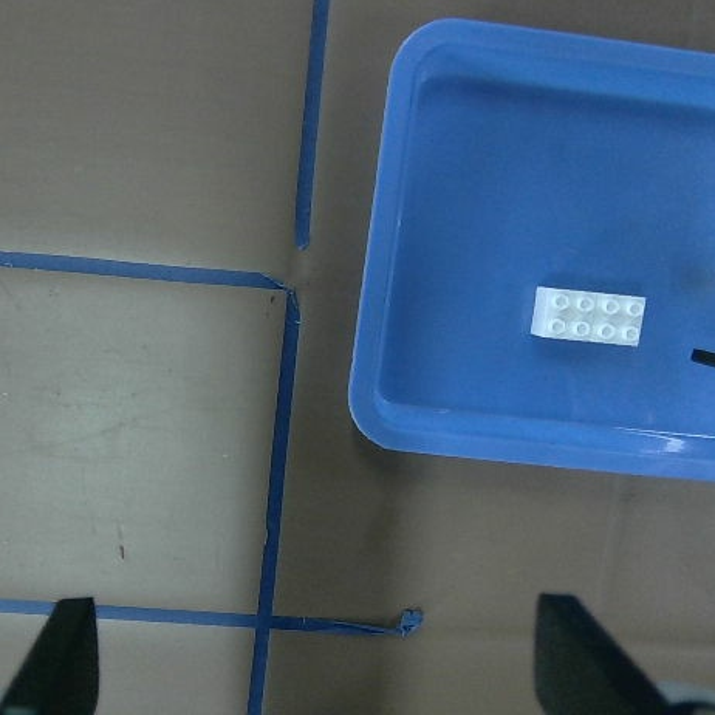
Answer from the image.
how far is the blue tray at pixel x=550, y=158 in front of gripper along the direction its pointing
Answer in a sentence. The forward offset of the blue tray from the gripper's fingertips along the approach axis is 32.9 centimeters.
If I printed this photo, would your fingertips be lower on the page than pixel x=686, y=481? Yes.
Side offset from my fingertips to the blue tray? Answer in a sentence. Lining my fingers up with the blue tray takes a sideways move of 17.2 centimeters to the right.
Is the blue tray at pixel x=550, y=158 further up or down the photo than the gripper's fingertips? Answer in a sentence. The blue tray at pixel x=550, y=158 is further up in the photo.
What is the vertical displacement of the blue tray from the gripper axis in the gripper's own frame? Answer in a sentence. The vertical component of the blue tray's offset from the gripper axis, in the wrist image, is 14.4 centimeters up.
